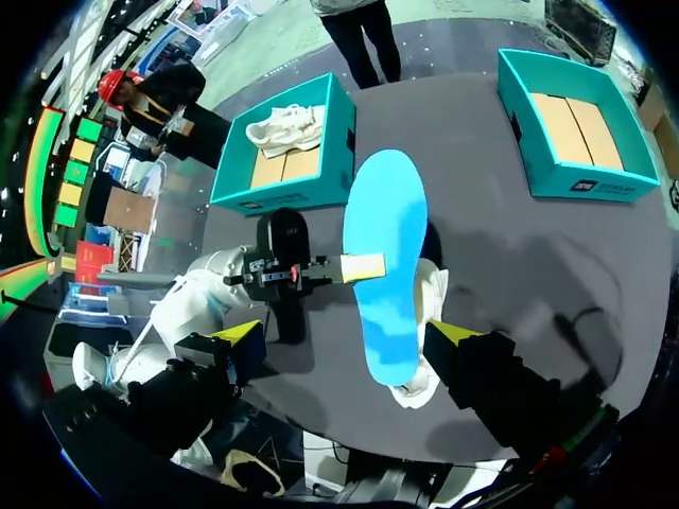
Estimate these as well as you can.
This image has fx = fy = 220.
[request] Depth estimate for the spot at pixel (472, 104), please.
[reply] It's roughly 40.0 centimeters from the lens.
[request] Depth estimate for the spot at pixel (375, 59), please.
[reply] It's roughly 146.2 centimeters from the lens.
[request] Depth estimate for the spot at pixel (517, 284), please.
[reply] It's roughly 32.5 centimeters from the lens.
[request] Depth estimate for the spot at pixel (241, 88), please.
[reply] It's roughly 262.8 centimeters from the lens.
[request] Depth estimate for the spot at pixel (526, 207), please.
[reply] It's roughly 33.2 centimeters from the lens.
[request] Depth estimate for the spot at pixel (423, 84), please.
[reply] It's roughly 46.3 centimeters from the lens.
